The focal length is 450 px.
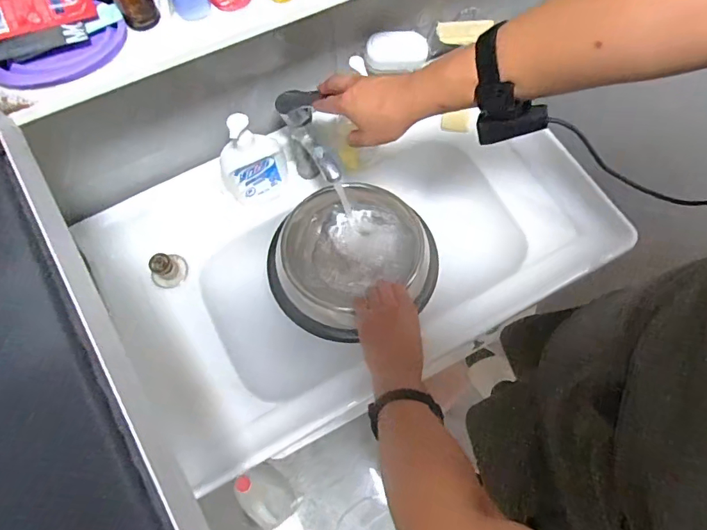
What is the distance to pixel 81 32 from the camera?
452 mm

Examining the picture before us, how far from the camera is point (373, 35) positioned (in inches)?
27.25

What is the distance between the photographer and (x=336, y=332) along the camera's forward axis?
69.3 centimetres

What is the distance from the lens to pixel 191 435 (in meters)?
0.650

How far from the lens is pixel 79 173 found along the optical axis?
2.203ft

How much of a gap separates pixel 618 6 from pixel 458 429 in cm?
122.4

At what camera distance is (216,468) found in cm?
62.6

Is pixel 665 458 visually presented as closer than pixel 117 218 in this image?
Yes

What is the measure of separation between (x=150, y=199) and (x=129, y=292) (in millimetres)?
162

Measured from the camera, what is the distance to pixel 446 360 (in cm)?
123.3

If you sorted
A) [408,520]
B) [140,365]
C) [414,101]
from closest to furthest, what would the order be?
[408,520] → [414,101] → [140,365]

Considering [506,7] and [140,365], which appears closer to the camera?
[140,365]

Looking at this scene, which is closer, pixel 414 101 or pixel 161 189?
pixel 414 101

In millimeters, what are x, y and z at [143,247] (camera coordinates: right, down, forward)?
(-352, -30, 754)

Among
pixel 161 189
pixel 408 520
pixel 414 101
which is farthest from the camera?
pixel 161 189

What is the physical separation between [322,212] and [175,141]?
0.857ft

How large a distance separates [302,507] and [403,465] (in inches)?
41.56

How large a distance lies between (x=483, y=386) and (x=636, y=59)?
120.5cm

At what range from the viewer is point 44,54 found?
0.447 m

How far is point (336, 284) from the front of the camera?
0.714 m

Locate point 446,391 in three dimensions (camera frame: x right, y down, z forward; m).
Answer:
(0.290, 0.394, 1.403)

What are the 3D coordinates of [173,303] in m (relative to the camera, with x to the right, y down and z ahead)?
(-0.300, 0.065, 0.752)

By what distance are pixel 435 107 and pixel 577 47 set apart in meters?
0.141
